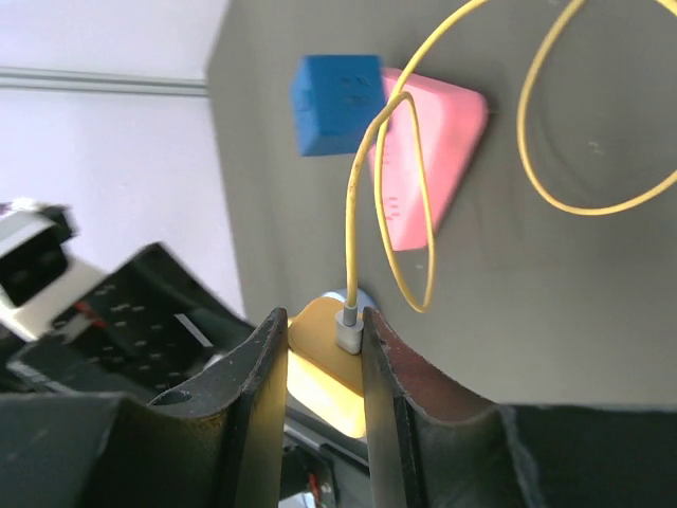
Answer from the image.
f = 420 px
- What's the distance to the blue cube at (336, 87) from the camera position? Measure in centimetres.
- 29.4cm
- The yellow plug at (314, 372): less than 6cm from camera?
- no
- Point (303, 481) or point (543, 93), farther from camera?
- point (303, 481)
- distance point (240, 485) and the yellow plug at (314, 372)
Measure in centimetres.
- 7.8cm
- Can you estimate how far the blue cube at (336, 87) is from point (384, 450)? Measure in centimetres.
- 26.8cm
